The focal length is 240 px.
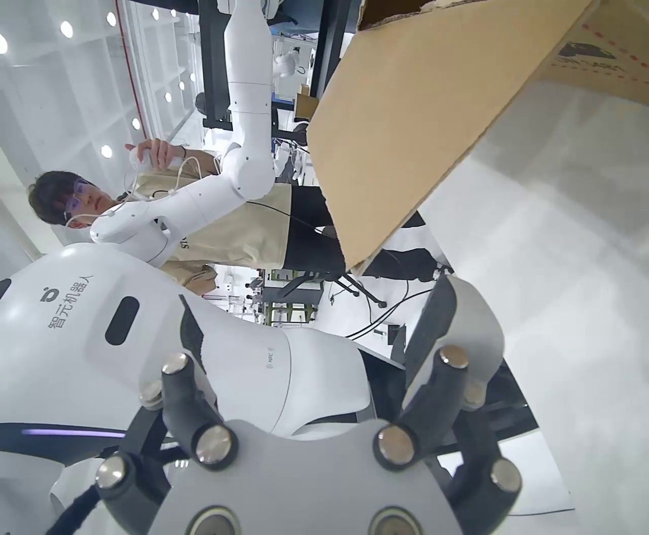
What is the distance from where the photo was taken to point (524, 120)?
22.6 centimetres

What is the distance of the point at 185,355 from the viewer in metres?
0.08

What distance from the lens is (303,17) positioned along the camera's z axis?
2.600 feet

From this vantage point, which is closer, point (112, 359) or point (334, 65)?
point (112, 359)

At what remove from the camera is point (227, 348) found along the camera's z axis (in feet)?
1.30

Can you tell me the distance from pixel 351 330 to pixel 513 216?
6.366ft

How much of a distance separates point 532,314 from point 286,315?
113.00 inches

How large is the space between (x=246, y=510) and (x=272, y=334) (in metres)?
0.42

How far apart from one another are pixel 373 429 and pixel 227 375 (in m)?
0.37

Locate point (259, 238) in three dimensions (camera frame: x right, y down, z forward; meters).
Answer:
(-0.213, -0.113, 0.888)

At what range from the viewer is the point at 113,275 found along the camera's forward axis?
321mm

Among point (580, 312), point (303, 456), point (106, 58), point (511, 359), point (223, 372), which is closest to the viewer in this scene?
point (303, 456)

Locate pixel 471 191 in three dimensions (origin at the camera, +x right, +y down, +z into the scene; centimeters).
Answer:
(19.4, -10.0, 29.6)

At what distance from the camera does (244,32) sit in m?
0.38

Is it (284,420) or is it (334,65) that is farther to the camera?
(334,65)

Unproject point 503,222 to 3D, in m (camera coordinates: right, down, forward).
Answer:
(0.201, -0.053, 0.252)

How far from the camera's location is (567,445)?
18.1 cm

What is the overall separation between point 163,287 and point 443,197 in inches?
17.40

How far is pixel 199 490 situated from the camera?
51 millimetres

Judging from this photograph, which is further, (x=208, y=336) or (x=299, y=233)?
(x=299, y=233)

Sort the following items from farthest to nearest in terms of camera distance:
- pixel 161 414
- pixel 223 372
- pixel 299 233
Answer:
pixel 299 233 → pixel 223 372 → pixel 161 414

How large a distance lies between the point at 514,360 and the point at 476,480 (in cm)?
23.5

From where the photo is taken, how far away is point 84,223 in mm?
833
